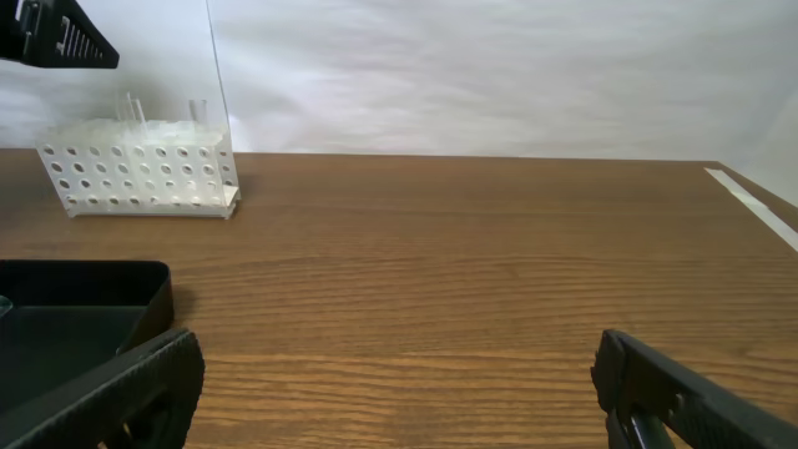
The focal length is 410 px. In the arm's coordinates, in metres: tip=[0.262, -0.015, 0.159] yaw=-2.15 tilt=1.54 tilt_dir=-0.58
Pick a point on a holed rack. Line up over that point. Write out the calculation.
Holed rack: at (139, 175)
Spot straight below the gripper: below the picture
Error right in the picture ~ -0.275 m
Error up in the picture ~ 0.320 m
Picture right, in the arm's axes = (cos(yaw), sin(yaw)) = (cos(-2.15), sin(-2.15)) = (-0.547, -0.837)
Picture up, in the arm's axes = (-sin(yaw), cos(yaw)) = (0.837, -0.547)
Move = error right * picture right + error up * picture up = -0.275 * (-0.547, -0.837) + 0.320 * (0.837, -0.547) = (0.418, 0.055) m
New position = tip + move = (0.262, -0.015) + (0.418, 0.055) = (0.680, 0.040) m
Distance to move = sqrt(0.418**2 + 0.055**2) = 0.422 m
Already lined up (within 0.02 m)? 0.422 >= 0.02, so no
